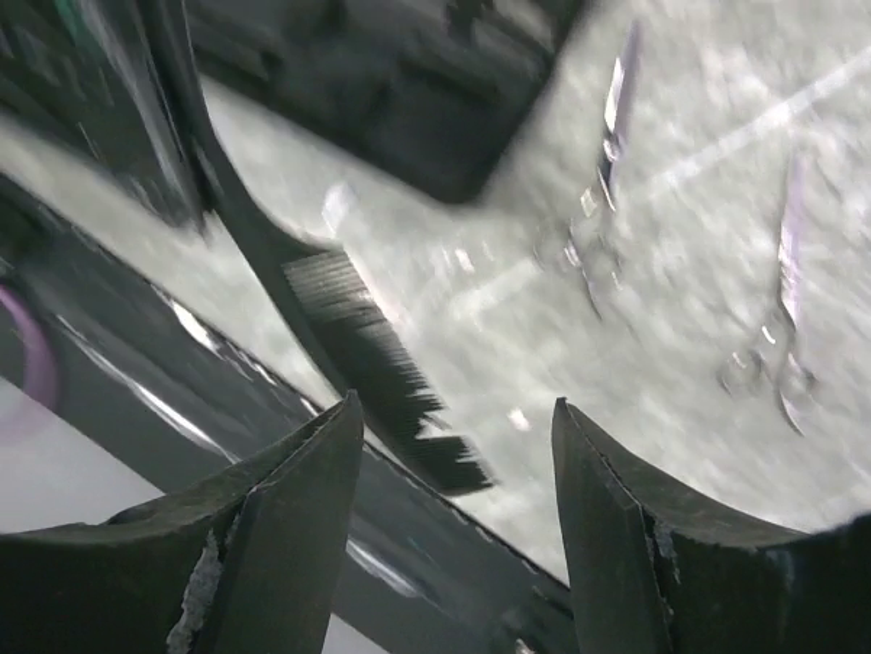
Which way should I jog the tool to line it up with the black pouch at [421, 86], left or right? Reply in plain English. For alignment with the black pouch at [421, 86], the direction of travel is left.
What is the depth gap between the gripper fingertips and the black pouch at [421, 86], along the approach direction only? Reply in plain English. Projected onto the approach axis, the distance from the fingertips to the black pouch at [421, 86] comes to 237 millimeters.
